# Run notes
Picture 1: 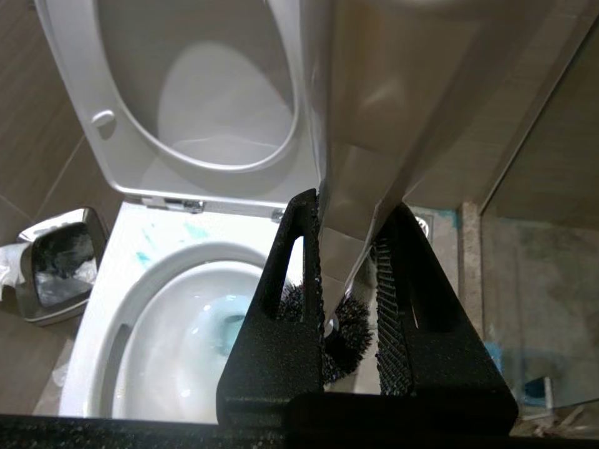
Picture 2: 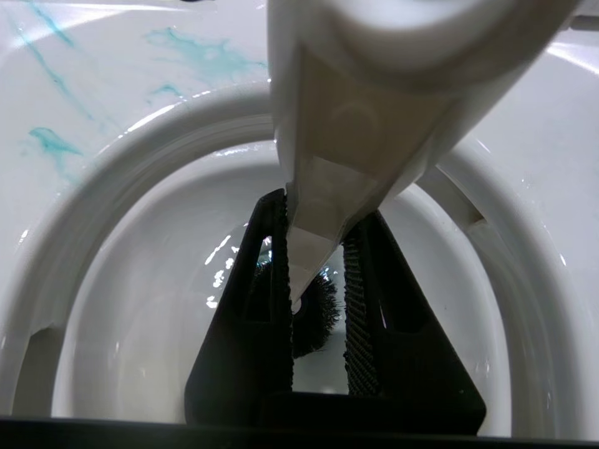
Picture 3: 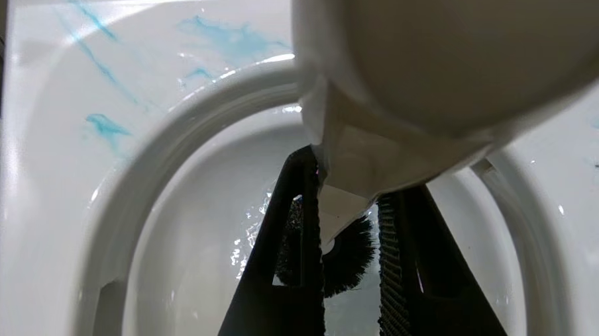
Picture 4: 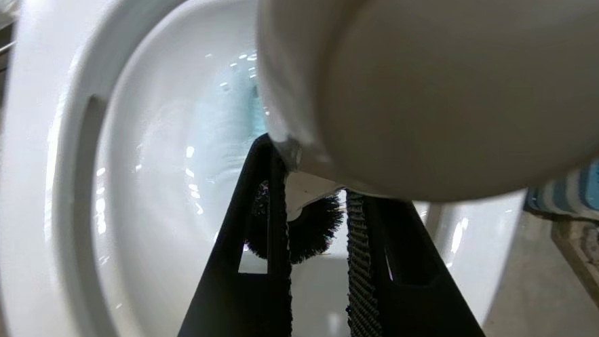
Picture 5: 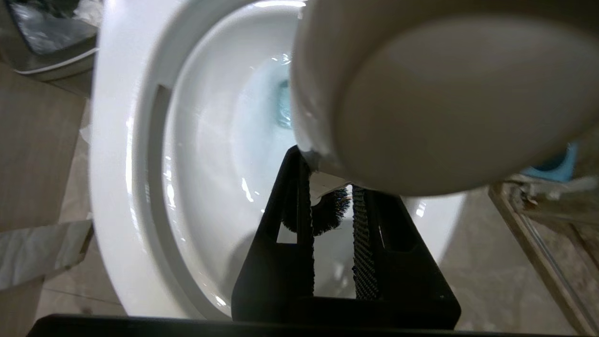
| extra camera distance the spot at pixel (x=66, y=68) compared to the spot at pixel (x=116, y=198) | 5 inches |
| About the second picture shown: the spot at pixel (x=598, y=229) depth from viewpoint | 9 inches |
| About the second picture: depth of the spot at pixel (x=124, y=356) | 11 inches |
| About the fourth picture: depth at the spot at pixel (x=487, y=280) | 12 inches |
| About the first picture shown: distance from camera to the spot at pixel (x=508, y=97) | 29 inches |
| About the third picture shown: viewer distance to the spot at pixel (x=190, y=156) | 12 inches |
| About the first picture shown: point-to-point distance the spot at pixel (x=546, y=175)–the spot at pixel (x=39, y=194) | 43 inches |
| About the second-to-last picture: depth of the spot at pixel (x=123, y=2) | 12 inches |
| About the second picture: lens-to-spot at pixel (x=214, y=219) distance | 12 inches |
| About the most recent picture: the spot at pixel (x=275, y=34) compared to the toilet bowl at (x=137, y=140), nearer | the toilet bowl at (x=137, y=140) |
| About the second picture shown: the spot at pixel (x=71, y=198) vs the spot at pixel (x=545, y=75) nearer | the spot at pixel (x=71, y=198) |
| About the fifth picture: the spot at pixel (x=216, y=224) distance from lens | 15 inches |
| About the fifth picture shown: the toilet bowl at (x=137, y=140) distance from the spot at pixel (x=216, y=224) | 6 inches |
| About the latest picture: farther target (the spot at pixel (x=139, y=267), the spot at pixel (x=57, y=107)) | the spot at pixel (x=57, y=107) |
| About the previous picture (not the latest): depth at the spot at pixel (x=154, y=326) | 14 inches |
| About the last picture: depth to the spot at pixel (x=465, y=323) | 28 inches |
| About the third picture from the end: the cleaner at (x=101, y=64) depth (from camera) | 10 inches |
